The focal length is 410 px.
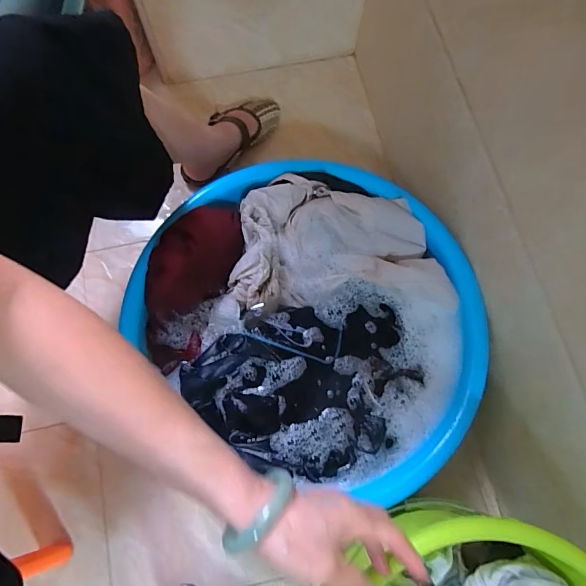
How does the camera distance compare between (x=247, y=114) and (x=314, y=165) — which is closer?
(x=314, y=165)

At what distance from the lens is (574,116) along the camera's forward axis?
1.259 feet

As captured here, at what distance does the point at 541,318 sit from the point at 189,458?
39.9cm

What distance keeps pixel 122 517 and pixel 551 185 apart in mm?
736

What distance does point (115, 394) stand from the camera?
26.8 cm

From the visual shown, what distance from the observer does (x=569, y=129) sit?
0.391 m

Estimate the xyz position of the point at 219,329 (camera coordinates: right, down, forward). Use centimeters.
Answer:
(-10.4, 5.2, 57.8)

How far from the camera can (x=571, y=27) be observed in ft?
1.148

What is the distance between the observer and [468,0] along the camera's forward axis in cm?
46.2

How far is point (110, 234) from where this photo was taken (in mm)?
773

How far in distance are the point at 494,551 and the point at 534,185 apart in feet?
1.301

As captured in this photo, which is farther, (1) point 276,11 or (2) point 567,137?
(1) point 276,11

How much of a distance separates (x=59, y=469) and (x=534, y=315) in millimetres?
720

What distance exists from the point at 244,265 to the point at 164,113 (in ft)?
0.793

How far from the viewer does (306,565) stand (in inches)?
11.08

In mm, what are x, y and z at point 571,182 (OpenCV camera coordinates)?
(276, -110, 402)

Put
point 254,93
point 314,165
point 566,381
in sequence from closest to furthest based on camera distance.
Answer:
1. point 566,381
2. point 314,165
3. point 254,93

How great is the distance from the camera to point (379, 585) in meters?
0.356

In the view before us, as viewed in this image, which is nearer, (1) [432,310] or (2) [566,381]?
(2) [566,381]

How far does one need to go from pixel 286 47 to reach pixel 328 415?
28.98 inches

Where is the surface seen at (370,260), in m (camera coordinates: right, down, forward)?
(0.116, -0.049, 0.606)

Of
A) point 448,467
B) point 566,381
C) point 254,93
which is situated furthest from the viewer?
point 254,93

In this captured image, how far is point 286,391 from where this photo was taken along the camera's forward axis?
559mm
